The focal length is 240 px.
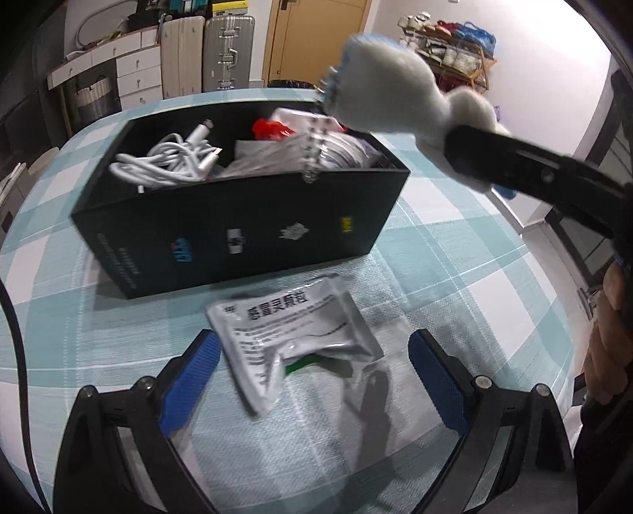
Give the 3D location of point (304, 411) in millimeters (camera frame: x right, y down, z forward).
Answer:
(-6, 76, 108)

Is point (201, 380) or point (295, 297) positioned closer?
point (201, 380)

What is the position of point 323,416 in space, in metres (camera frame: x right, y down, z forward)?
(0.004, 0.079, 0.108)

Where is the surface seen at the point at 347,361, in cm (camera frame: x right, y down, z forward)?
(1.8, 5.6, 12.8)

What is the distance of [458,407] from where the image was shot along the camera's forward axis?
0.060 m

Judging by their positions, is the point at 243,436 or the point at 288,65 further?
the point at 288,65

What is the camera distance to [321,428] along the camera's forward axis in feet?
0.339

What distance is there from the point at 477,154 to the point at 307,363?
12.5 cm

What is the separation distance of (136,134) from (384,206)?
191 mm

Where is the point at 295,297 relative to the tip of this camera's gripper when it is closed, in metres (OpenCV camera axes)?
(-0.011, -0.014, 0.012)

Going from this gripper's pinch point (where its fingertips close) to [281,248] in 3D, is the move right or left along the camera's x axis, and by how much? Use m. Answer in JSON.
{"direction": "left", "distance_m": 0.019}

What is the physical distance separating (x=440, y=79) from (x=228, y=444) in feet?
5.568

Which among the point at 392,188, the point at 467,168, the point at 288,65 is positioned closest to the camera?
the point at 467,168

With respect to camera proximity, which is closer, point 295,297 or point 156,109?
point 295,297

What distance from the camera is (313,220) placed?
0.129 meters

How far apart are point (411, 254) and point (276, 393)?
146 mm

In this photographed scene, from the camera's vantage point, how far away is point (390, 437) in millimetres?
104

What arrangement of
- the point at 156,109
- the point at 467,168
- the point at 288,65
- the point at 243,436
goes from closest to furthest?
the point at 467,168
the point at 243,436
the point at 156,109
the point at 288,65

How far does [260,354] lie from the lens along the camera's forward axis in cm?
12.2

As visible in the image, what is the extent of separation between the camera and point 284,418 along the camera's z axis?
0.341ft

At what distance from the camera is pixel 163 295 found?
0.130 metres

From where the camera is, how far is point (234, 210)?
10.4 centimetres

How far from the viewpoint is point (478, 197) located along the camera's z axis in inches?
11.51

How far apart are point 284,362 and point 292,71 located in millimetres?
2534

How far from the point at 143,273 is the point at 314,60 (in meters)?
2.561

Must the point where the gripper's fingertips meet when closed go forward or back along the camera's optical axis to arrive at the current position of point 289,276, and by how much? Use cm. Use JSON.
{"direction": "forward", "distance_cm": 2.6}

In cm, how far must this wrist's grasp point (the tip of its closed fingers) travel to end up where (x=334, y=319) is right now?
1.2
